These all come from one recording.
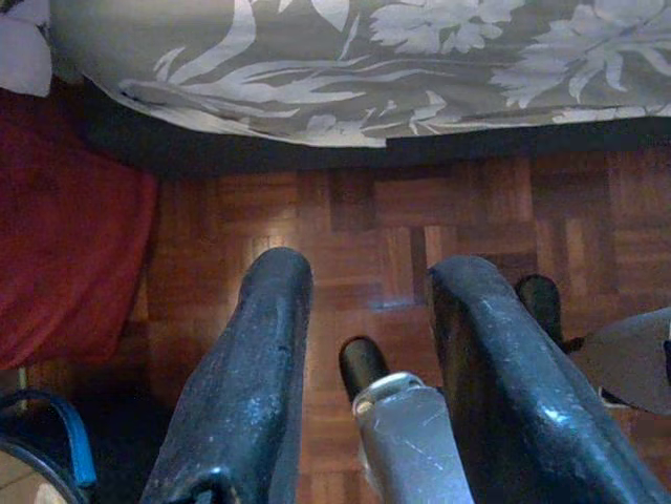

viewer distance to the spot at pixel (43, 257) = 17.6 inches
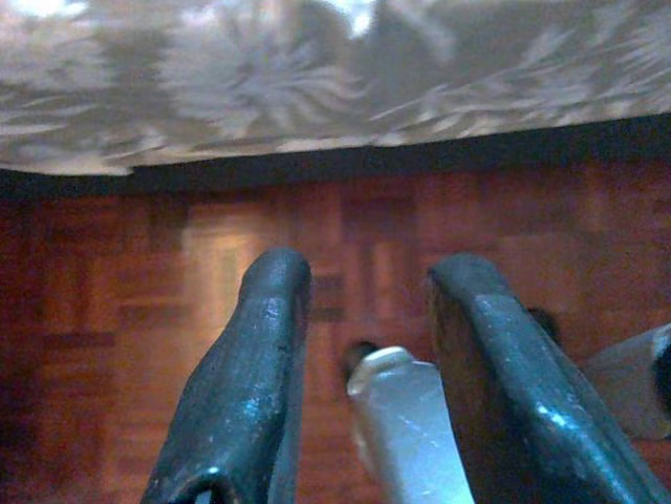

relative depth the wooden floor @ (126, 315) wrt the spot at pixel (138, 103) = 12.9 inches
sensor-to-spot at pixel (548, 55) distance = 13.5 inches
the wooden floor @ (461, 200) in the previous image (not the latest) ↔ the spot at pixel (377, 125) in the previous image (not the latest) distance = 12.0 inches
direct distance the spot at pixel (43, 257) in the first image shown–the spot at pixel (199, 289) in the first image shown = 10.1 inches
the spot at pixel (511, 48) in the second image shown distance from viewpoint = 13.2 inches
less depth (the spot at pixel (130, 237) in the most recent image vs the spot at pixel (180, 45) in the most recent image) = The spot at pixel (180, 45) in the most recent image
